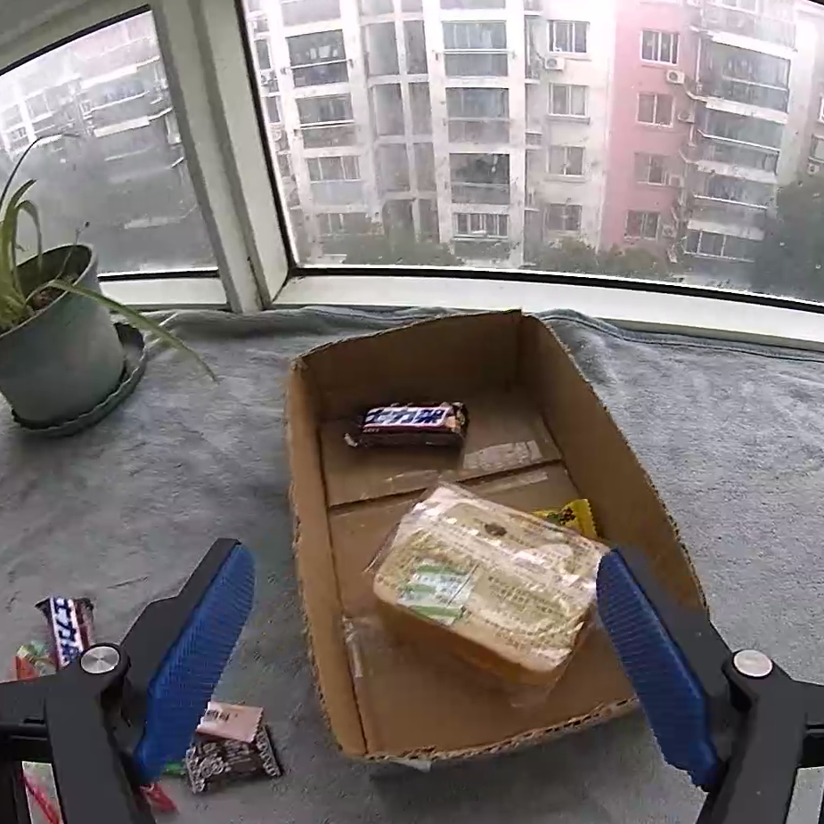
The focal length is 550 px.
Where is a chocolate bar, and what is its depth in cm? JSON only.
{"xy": [410, 423], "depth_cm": 34.5}
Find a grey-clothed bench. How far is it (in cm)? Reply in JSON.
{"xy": [819, 468], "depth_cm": 31.7}
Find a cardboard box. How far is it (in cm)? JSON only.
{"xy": [632, 468], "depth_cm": 26.6}
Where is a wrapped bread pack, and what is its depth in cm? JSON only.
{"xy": [490, 583], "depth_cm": 24.4}
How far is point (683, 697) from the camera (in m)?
0.067
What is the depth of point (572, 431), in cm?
32.9
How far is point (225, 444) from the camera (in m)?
0.380
